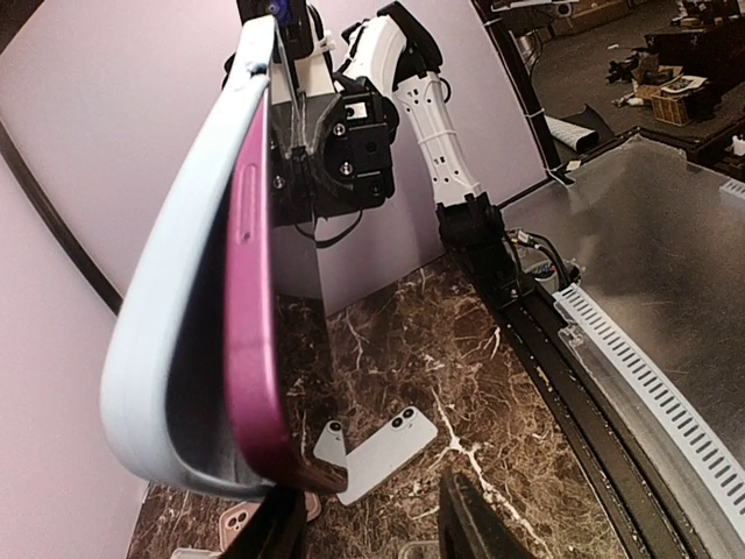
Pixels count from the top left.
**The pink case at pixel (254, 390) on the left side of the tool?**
yes

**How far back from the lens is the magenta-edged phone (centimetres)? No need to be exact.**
roughly 5 cm

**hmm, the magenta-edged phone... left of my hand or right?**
left

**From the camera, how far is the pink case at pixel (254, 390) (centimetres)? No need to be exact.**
roughly 5 cm

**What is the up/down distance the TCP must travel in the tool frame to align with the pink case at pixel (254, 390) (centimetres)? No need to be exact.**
up: 6 cm

